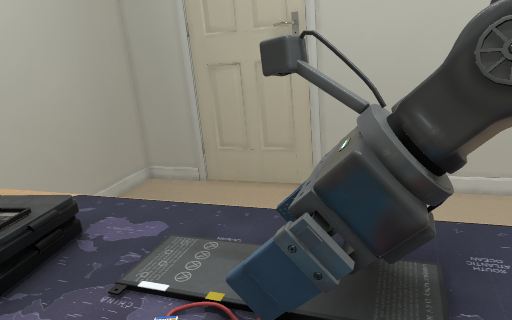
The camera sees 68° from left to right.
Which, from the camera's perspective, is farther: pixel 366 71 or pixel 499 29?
pixel 366 71

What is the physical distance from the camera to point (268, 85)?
7.924 feet

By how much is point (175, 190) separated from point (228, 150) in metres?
0.462

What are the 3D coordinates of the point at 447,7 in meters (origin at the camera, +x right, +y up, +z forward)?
(0.978, 0.779, 1.948)

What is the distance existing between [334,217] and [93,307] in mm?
194

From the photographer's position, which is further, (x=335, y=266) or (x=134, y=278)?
(x=134, y=278)

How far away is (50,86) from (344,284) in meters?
2.261

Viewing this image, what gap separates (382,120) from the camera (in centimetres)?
21.5

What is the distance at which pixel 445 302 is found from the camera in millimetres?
244

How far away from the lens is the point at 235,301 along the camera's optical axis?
263mm

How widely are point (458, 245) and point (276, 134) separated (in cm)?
219.5

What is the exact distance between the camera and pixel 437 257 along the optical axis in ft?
0.992

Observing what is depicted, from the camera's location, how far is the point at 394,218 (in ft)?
0.642

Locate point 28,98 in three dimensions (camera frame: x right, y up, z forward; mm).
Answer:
(-1190, 322, 1996)

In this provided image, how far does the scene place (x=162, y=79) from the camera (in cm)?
266.6

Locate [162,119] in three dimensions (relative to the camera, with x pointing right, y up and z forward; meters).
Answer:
(-0.679, 0.294, 2.768)

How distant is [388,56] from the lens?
6.938ft

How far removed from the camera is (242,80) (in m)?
2.462

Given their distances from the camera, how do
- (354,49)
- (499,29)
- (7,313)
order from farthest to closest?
(354,49), (7,313), (499,29)

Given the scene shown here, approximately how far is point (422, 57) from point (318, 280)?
213.4cm

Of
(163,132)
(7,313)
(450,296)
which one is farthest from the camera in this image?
(163,132)

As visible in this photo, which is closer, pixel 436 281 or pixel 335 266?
pixel 335 266

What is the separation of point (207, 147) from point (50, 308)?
2.441 meters
